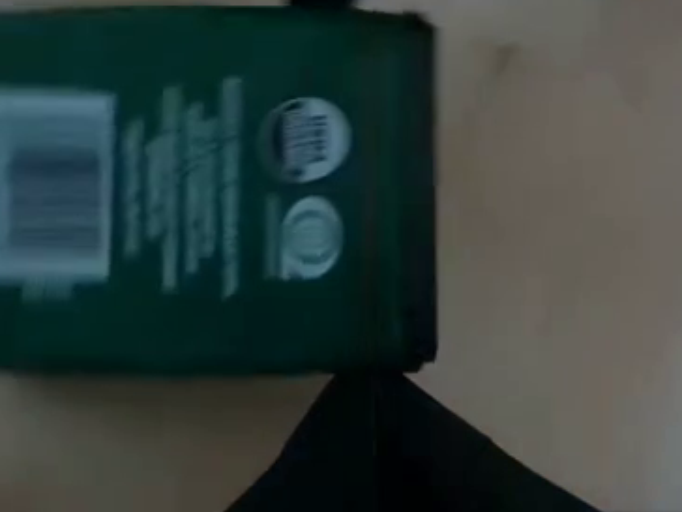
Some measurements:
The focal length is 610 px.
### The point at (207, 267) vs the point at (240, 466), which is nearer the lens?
the point at (207, 267)

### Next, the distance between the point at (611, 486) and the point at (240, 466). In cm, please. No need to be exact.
approximately 8 cm

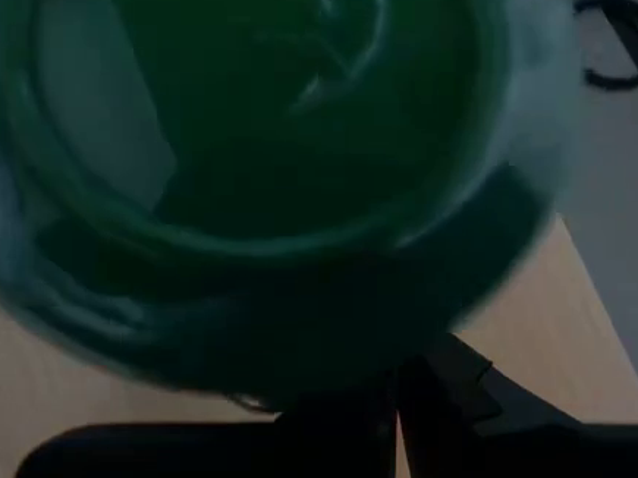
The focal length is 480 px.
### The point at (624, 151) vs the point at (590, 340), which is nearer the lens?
the point at (590, 340)

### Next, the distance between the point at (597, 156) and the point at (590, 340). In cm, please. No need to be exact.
approximately 120 cm

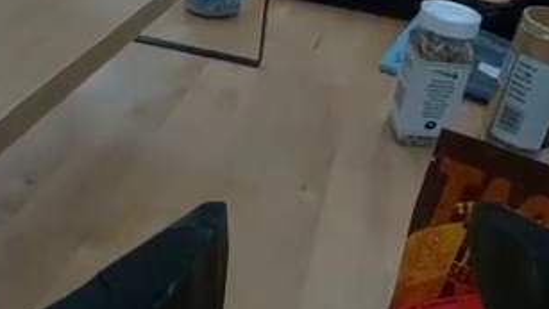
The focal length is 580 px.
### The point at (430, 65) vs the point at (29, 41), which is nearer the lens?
the point at (29, 41)

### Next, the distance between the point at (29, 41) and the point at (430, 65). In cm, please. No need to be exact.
approximately 29 cm

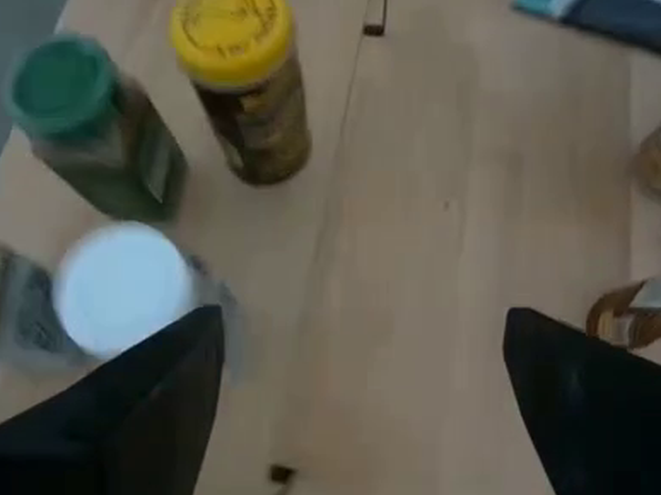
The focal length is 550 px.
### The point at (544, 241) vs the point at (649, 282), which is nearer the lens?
the point at (649, 282)

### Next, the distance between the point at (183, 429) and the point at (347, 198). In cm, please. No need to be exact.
approximately 38 cm

